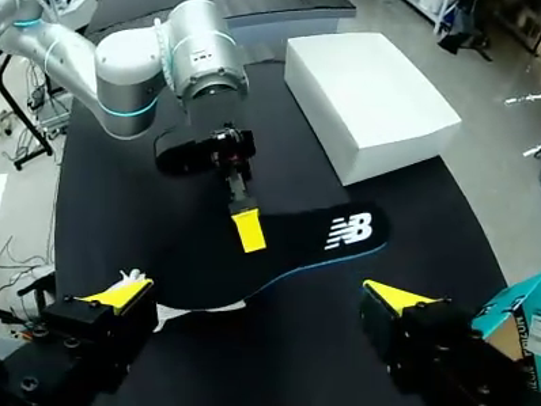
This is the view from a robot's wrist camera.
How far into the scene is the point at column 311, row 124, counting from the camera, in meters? about 0.671 meters
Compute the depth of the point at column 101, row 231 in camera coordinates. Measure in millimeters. about 545 millimeters
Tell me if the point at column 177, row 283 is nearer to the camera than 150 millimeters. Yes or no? no
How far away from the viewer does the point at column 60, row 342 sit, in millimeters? about 58 millimeters
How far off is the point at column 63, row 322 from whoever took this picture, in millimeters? about 64 millimeters
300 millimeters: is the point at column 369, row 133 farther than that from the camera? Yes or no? yes
